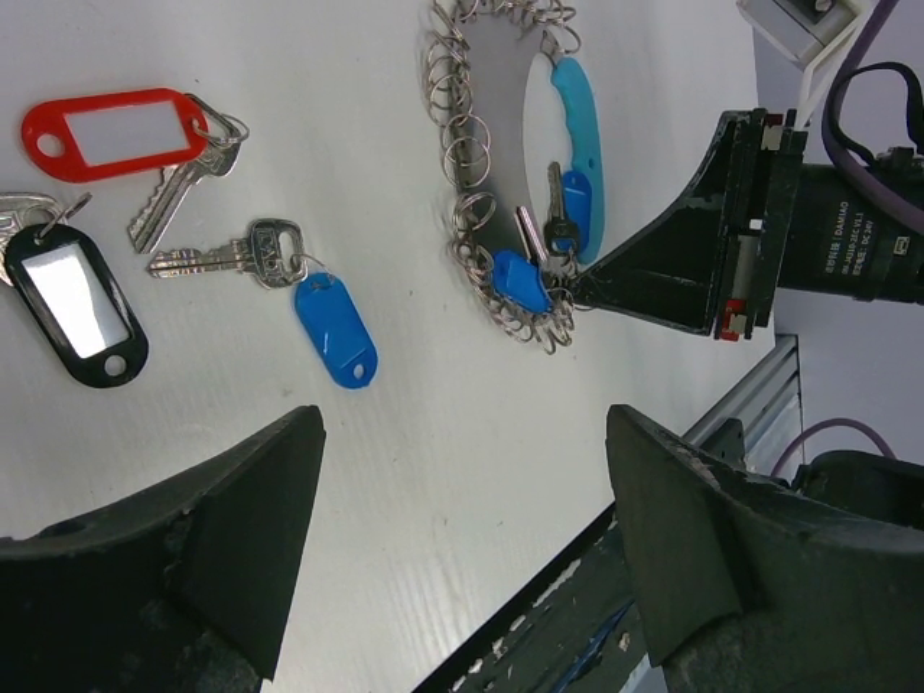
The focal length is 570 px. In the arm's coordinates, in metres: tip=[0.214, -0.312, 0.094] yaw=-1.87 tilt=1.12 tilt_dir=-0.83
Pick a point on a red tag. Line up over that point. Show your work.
Red tag: at (84, 137)
Spot straight below the gripper: (301, 400)
Gap right in the image ≈ -0.068 m
Gap up in the image ≈ 0.078 m
Image right, in the arm's axes = (cos(yaw), sin(yaw)) = (cos(-1.87), sin(-1.87)) = (-0.295, -0.956)
Image up, in the arm's axes = (-sin(yaw), cos(yaw)) = (0.956, -0.295)
Move = gap right · image right + gap up · image up = -0.068 · (-0.295, -0.956) + 0.078 · (0.956, -0.295) = (0.095, 0.042) m
Target = tip + move = (0.214, -0.312) + (0.095, 0.042) = (0.309, -0.270) m
Distance to move = √(0.095² + 0.042²) = 0.104 m
Already lined up (within 0.02 m)? 0.104 ≥ 0.02, so no
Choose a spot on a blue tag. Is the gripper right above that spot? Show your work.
Blue tag: at (325, 309)
Spot straight below the gripper: (301, 400)
Gap right in the image ≈ 0.008 m
Gap up in the image ≈ 0.033 m
Image right, in the arm's axes = (cos(yaw), sin(yaw)) = (cos(-1.87), sin(-1.87)) = (-0.295, -0.956)
Image up, in the arm's axes = (-sin(yaw), cos(yaw)) = (0.956, -0.295)
Move = gap right · image right + gap up · image up = 0.008 · (-0.295, -0.956) + 0.033 · (0.956, -0.295) = (0.029, -0.017) m
Target = tip + move = (0.214, -0.312) + (0.029, -0.017) = (0.243, -0.329) m
Distance to move = √(0.029² + (-0.017)²) = 0.034 m
Lined up (within 0.02 m)? 0.034 ≥ 0.02, so no
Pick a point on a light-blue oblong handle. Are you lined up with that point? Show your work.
Light-blue oblong handle: at (569, 78)
Spot straight below the gripper: (301, 400)
Gap right in the image ≈ 0.162 m
Gap up in the image ≈ 0.170 m
Image right, in the arm's axes = (cos(yaw), sin(yaw)) = (cos(-1.87), sin(-1.87)) = (-0.295, -0.956)
Image up, in the arm's axes = (-sin(yaw), cos(yaw)) = (0.956, -0.295)
Move = gap right · image right + gap up · image up = 0.162 · (-0.295, -0.956) + 0.170 · (0.956, -0.295) = (0.115, -0.205) m
Target = tip + move = (0.214, -0.312) + (0.115, -0.205) = (0.329, -0.517) m
Distance to move = √(0.115² + (-0.205)²) = 0.235 m
Lined up (within 0.02 m)? 0.235 ≥ 0.02, so no
